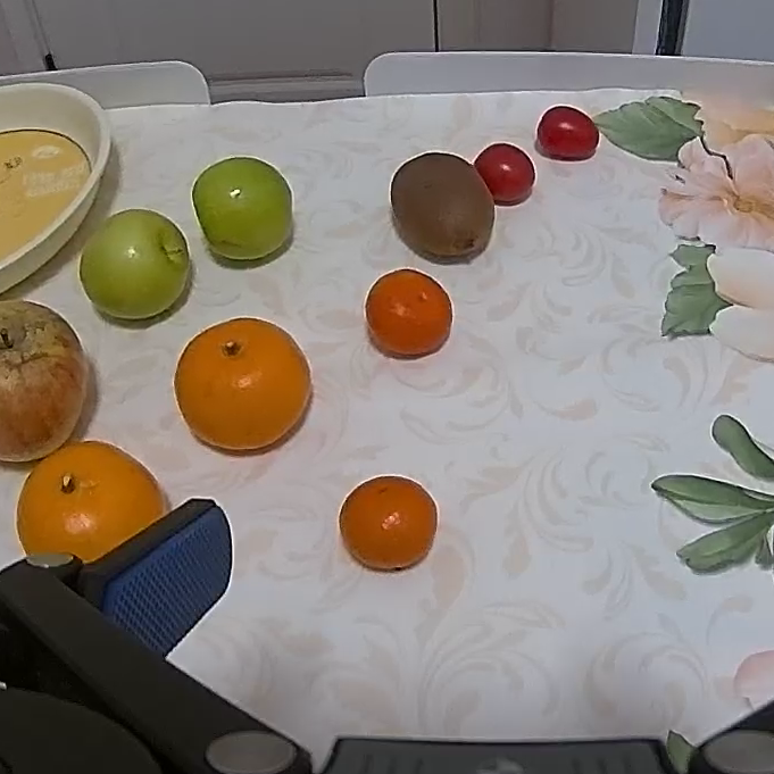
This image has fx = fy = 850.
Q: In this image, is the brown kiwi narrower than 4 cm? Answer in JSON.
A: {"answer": false}
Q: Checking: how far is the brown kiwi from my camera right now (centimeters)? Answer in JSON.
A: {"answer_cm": 42.0}
